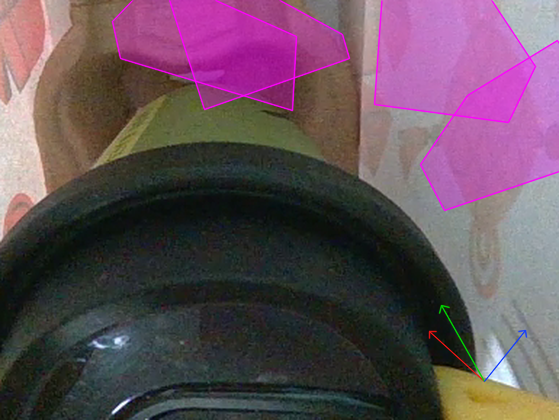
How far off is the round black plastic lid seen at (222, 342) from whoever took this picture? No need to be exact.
0.07m.

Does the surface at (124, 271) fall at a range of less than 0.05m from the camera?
No.

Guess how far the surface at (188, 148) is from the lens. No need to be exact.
0.08m.

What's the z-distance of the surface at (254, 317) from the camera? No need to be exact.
0.07m.

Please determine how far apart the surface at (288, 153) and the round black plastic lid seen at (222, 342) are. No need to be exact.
0.03m.

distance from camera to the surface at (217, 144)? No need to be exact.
0.08m.

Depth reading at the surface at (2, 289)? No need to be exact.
0.08m.

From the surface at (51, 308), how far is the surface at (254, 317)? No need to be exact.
0.03m.

